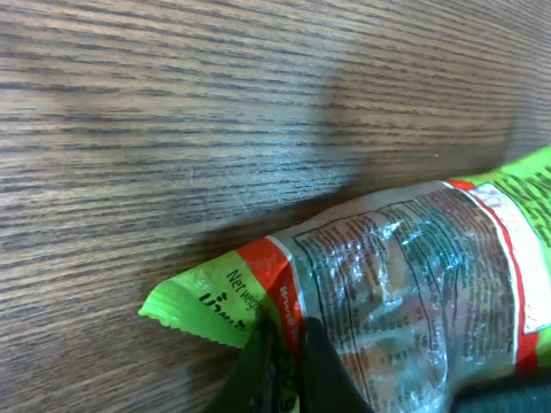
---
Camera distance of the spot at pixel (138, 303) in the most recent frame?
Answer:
roughly 3.5 in
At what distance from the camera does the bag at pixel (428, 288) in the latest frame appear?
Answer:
roughly 3.9 in
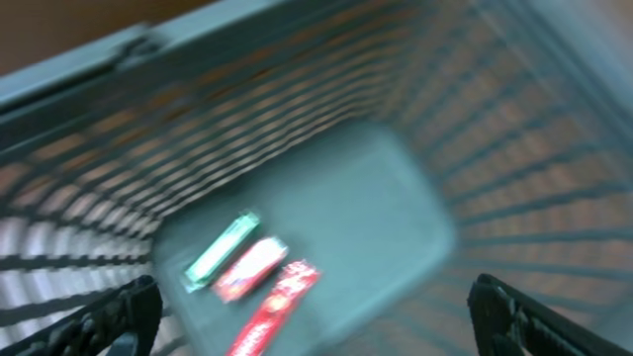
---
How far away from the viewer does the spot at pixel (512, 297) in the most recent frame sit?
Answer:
roughly 3.0 in
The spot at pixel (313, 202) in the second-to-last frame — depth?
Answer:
roughly 4.5 in
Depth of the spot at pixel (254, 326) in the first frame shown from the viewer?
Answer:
roughly 3.6 in
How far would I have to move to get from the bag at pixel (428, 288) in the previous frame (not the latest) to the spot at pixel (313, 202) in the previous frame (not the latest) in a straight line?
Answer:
roughly 1.6 in
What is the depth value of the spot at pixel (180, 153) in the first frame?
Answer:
roughly 3.5 in
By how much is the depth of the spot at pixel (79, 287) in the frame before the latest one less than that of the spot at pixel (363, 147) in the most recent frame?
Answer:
14.3 in
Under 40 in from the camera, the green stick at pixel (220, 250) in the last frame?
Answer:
yes
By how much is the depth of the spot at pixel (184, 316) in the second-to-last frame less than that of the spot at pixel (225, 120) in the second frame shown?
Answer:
7.9 in
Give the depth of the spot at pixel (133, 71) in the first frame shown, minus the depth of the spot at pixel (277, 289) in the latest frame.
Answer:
-11.8 in
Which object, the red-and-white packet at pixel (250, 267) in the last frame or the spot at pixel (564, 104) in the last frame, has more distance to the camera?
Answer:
the red-and-white packet at pixel (250, 267) in the last frame
